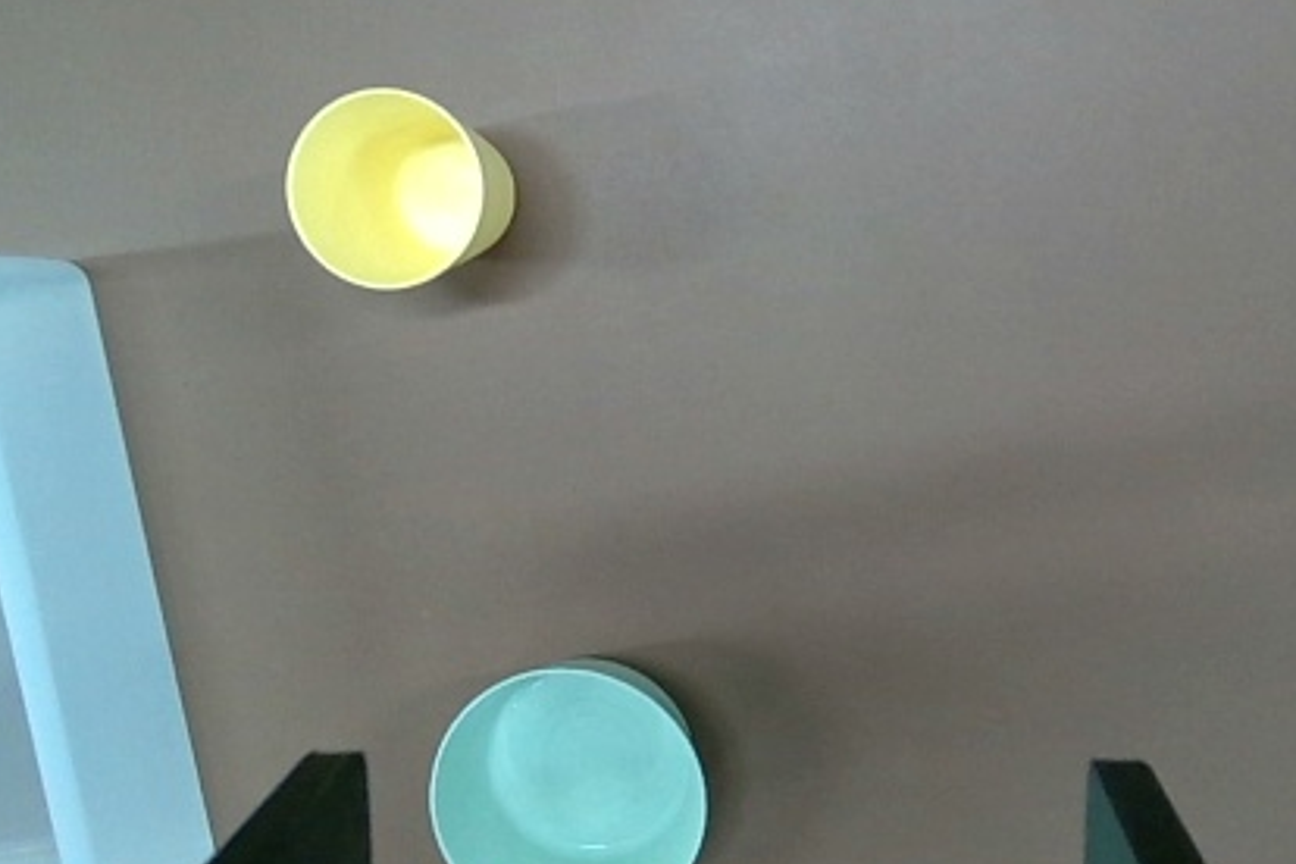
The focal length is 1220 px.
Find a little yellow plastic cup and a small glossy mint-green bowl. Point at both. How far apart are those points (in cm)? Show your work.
Little yellow plastic cup: at (399, 192), depth ≈ 53.8 cm
Small glossy mint-green bowl: at (568, 799), depth ≈ 57.3 cm
Difference across the image ≈ 29.2 cm
Depth difference = 57.3 - 53.8 = 3.5 cm
Total distance = √(difference across the image² + depth difference²) = √(29.2² + 3.5²) = 29.4 cm
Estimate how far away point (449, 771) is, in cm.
54.0
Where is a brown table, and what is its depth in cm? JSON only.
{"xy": [1209, 183], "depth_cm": 53.1}
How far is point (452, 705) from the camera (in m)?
0.57
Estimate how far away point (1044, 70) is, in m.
0.53
